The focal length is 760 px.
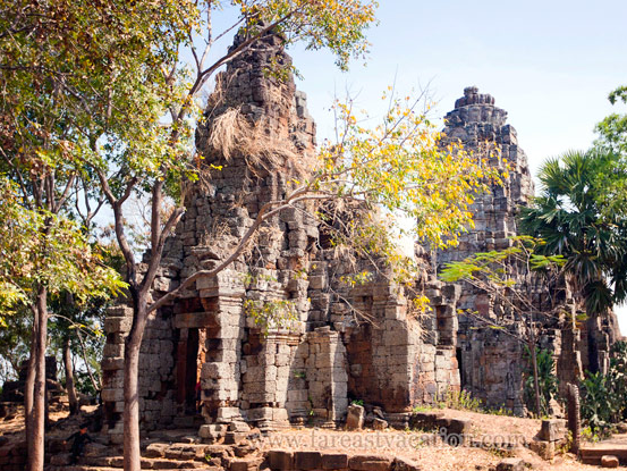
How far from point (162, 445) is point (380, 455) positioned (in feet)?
15.3

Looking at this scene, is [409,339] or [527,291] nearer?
[409,339]

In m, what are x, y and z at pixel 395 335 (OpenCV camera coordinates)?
(1.88, 2.29, 17.46)

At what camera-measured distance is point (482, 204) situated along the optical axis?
2892 centimetres

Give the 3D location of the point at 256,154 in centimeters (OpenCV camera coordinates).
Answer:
(-145, -206, 1961)

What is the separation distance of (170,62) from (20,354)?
2181 cm

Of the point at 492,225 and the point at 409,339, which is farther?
the point at 492,225

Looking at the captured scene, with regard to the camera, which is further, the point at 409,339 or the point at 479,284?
the point at 479,284

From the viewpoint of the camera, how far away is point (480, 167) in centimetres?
1393

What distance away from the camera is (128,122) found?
12.3 m

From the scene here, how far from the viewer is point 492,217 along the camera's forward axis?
29.0 meters

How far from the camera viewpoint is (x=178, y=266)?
1794 centimetres

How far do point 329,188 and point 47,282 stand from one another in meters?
5.57

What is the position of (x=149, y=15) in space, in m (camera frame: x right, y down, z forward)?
(-2.62, -3.52, 12.34)

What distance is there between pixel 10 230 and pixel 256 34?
617 centimetres

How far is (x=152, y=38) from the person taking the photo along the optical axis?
1276cm

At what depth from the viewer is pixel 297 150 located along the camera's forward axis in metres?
21.7

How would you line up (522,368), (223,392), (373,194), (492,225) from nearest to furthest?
(373,194) < (223,392) < (522,368) < (492,225)

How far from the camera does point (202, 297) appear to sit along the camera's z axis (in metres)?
17.0

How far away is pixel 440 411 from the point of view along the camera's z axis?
1703cm

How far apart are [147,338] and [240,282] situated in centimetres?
252

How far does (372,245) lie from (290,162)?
649 cm

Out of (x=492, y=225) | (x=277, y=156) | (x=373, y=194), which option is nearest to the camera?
(x=373, y=194)
